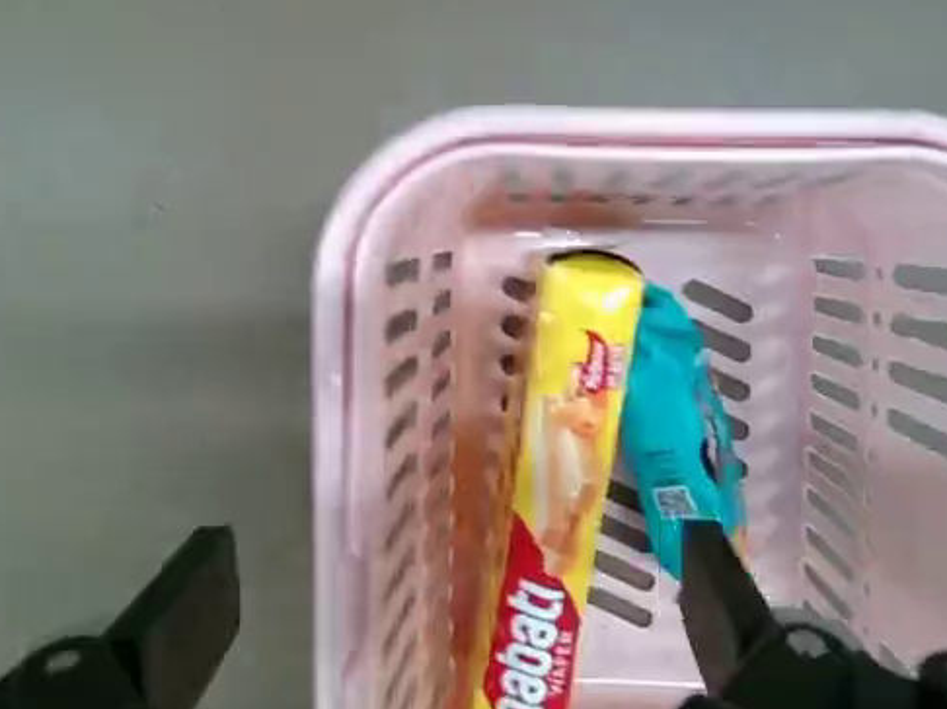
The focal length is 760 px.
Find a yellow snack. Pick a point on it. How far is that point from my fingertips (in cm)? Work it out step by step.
Where the fingertips would meet: pixel (466, 528), depth ≈ 15.6 cm
Yellow snack: pixel (589, 300), depth ≈ 25.2 cm
Ahead = object depth - fingertip depth = 25.2 - 15.6 = 9.6 cm
Right of the fingertips ≈ 3.6 cm
Down from the fingertips ≈ -4.2 cm
Distance = sqrt(ahead^2 + right^2 + down^2) = sqrt(9.6^2 + 3.6^2 + (-4.2)^2) = 11.1 cm
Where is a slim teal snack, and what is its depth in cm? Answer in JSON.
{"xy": [671, 408], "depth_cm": 30.0}
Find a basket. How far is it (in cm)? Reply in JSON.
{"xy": [879, 269], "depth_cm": 26.6}
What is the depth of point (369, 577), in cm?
21.5
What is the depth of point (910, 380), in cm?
24.7
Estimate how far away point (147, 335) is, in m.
0.357
